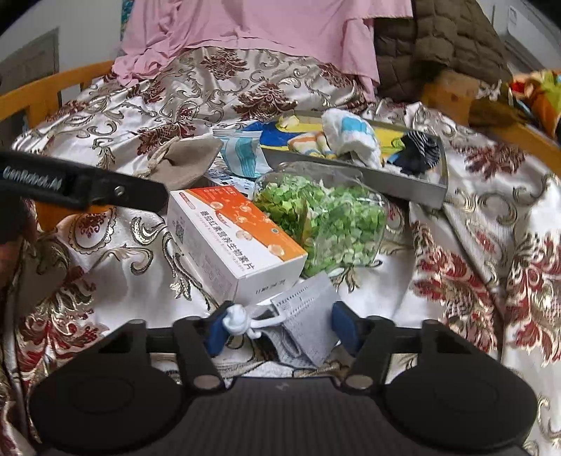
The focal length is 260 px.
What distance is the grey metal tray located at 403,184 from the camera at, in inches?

12.6

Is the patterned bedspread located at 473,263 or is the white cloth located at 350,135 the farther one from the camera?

white cloth

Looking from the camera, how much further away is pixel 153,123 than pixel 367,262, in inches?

8.7

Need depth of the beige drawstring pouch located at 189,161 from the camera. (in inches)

11.9

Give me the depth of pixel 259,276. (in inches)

7.6

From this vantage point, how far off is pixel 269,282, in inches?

8.2

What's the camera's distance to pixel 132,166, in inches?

13.3

